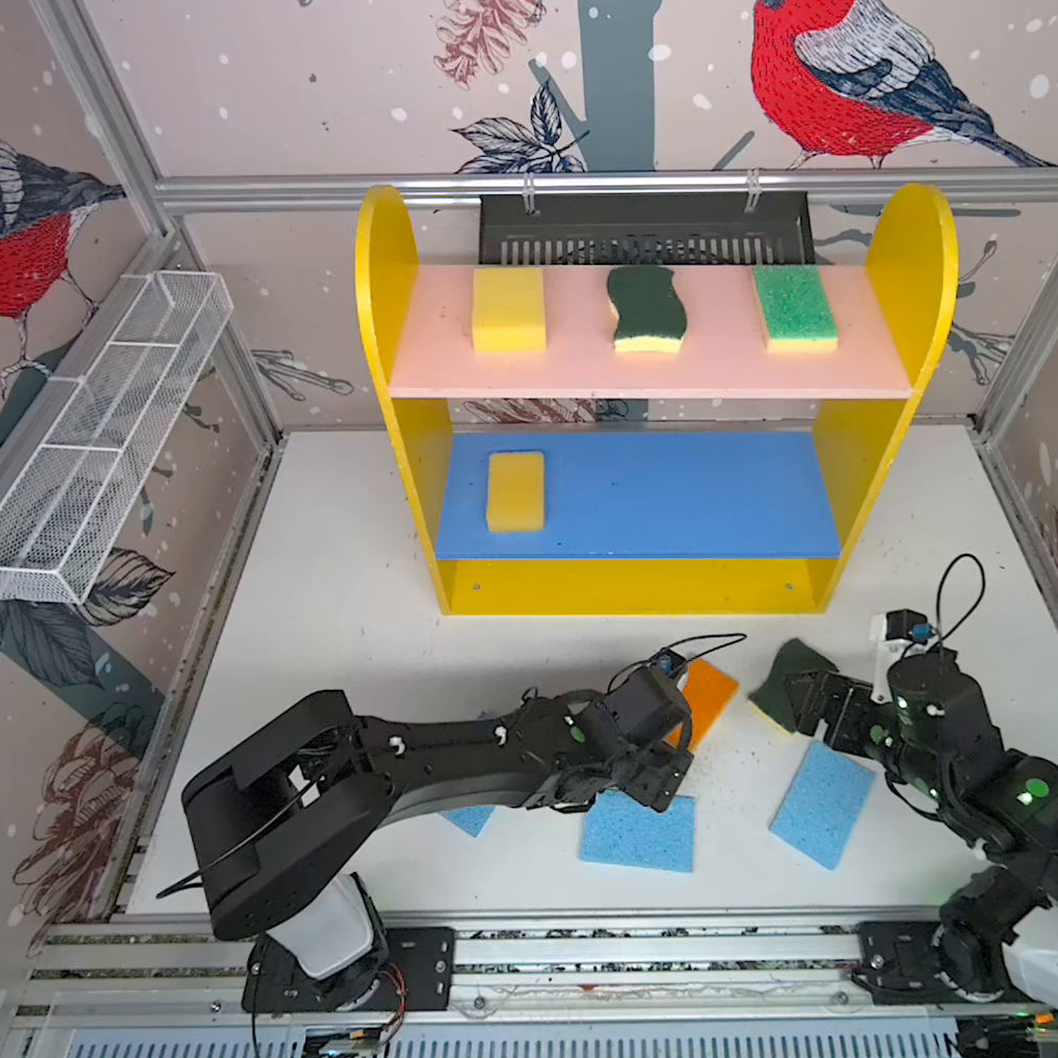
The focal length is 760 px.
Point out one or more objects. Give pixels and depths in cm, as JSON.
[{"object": "yellow orange-tinted sponge", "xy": [514, 479], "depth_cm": 94.6}]
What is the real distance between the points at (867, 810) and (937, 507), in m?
0.493
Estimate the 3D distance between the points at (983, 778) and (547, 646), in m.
0.537
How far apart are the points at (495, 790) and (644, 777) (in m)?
0.258
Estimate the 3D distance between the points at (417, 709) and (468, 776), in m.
0.393
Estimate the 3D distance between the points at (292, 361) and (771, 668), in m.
0.848
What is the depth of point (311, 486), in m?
1.164
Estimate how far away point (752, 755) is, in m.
0.887
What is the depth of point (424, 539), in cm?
88.1
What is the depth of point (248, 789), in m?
0.462
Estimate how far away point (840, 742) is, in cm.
71.0
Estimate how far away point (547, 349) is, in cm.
73.4
